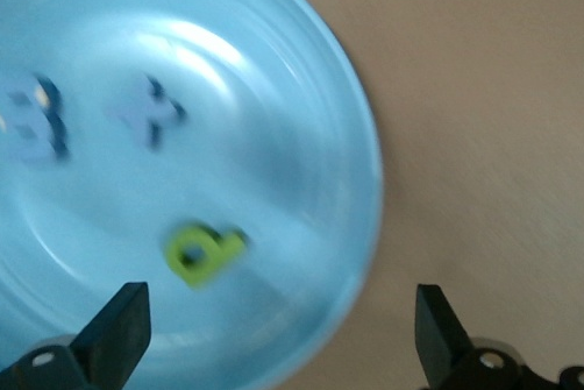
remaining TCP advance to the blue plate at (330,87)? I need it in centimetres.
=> roughly 1.7 centimetres
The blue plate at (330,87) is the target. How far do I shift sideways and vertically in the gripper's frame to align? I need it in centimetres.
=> right 1.8 centimetres and up 8.1 centimetres
